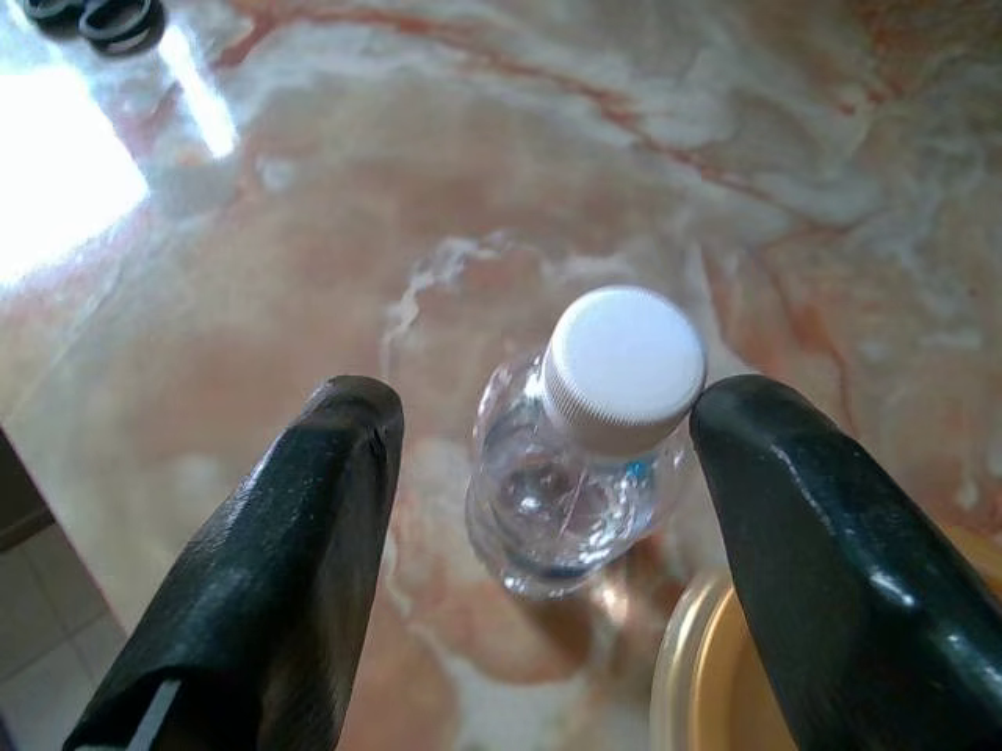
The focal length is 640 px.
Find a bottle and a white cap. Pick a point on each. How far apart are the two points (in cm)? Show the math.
Bottle: at (580, 441), depth ≈ 12.0 cm
White cap: at (623, 363), depth ≈ 11.4 cm
Gap in the image plane ≈ 1.6 cm
Depth gap = 12.0 − 11.4 = 0.6 cm
Straight-line distance = √(gap in the image plane² + depth gap²) = √(1.6² + 0.6²) = 1.7 cm
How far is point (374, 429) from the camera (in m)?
0.088
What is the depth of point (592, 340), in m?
0.116
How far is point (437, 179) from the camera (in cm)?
30.4
